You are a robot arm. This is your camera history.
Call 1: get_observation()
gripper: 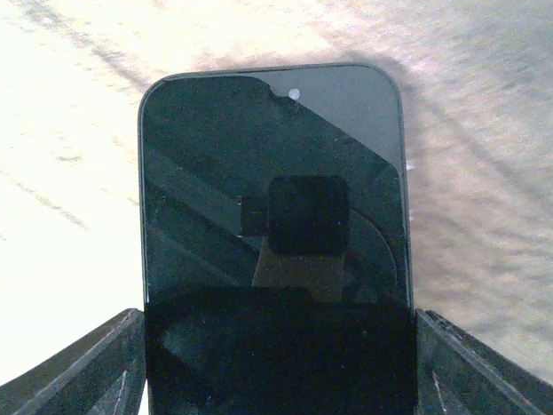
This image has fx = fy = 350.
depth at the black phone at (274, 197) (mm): 92
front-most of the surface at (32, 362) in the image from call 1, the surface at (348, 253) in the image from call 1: surface at (348, 253) in the image from call 1
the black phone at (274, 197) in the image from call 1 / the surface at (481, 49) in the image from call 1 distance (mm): 74
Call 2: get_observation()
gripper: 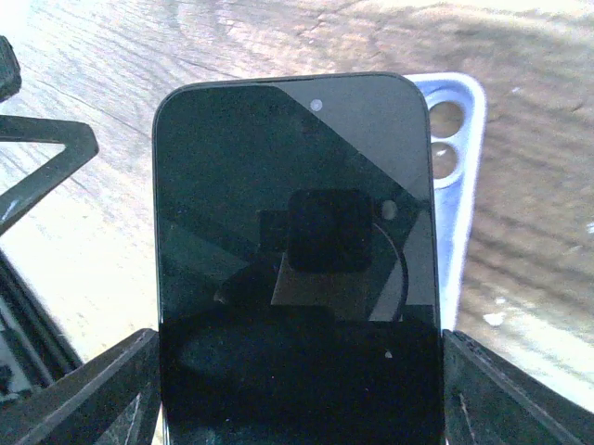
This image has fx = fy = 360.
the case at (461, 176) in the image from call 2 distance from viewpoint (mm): 150
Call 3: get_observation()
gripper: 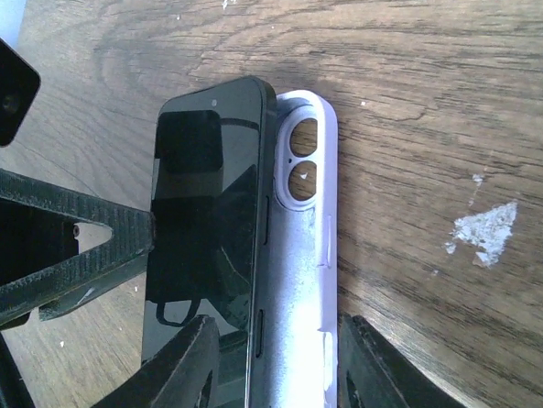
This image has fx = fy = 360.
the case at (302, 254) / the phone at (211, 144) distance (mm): 58
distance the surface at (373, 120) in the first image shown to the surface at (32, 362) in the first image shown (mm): 129
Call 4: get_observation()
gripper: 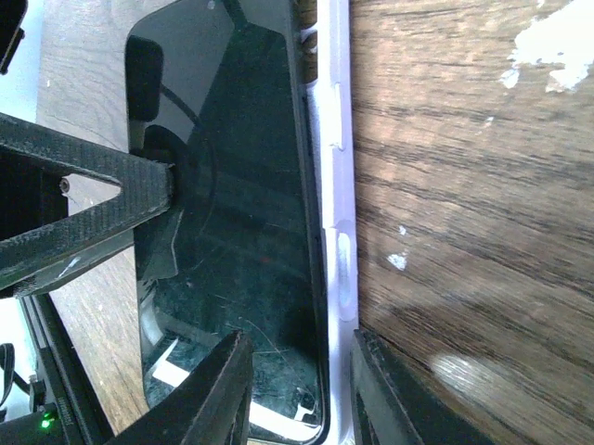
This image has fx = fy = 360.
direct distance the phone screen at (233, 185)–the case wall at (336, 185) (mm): 37
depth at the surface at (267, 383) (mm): 111
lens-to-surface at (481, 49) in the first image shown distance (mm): 99
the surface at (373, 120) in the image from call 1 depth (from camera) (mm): 91
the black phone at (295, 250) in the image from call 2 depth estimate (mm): 91
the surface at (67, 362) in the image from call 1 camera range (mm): 63
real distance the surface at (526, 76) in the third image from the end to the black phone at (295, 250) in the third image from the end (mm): 121
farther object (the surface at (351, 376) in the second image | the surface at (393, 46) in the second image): surface at (393, 46) in the second image
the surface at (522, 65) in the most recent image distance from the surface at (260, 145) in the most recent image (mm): 69
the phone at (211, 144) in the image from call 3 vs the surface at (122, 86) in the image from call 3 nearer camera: phone at (211, 144) in the image from call 3
